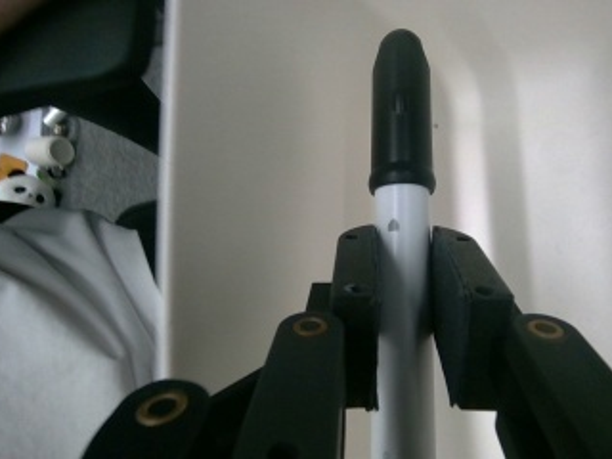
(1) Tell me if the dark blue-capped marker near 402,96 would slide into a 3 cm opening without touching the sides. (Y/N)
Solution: Y
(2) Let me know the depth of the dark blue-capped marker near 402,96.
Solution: Approximately 0.099 m
